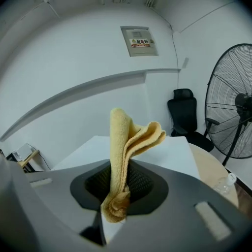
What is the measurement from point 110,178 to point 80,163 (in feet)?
0.693

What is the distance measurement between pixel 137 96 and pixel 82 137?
3.661 ft

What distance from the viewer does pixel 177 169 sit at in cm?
14.5

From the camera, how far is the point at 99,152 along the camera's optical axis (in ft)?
0.902

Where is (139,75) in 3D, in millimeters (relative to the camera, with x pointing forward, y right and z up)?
(974, 209, 738)

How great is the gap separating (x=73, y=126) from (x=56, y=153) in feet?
2.572

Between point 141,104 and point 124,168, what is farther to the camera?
point 141,104

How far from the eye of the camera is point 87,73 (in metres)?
0.717

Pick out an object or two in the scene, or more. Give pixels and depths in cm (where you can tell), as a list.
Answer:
- wall sign [141, 41]
- black office chair [184, 116]: 98.9 cm

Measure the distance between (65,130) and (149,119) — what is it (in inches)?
56.24

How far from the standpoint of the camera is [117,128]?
0.329 feet

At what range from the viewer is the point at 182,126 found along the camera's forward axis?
1.018 metres

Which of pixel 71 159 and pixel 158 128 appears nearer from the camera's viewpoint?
pixel 158 128

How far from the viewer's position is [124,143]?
0.312ft

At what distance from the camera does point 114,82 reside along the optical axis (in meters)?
0.949

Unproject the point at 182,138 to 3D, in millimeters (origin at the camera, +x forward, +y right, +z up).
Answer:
(237, 205, -46)

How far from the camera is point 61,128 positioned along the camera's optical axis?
1.004 m

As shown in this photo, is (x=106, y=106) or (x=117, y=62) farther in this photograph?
(x=106, y=106)
